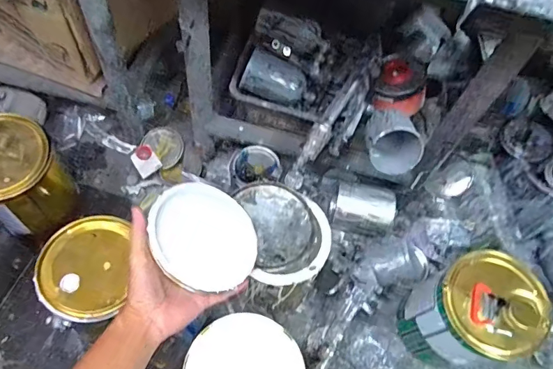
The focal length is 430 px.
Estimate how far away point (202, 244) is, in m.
0.567
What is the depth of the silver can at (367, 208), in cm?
89.1
